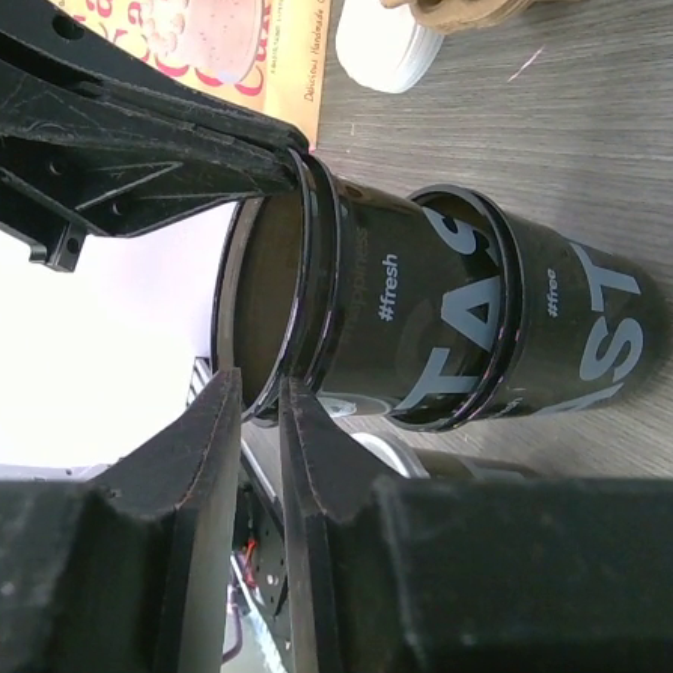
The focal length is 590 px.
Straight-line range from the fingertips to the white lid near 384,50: 32.4 cm.
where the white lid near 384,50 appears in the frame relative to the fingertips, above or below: Above.
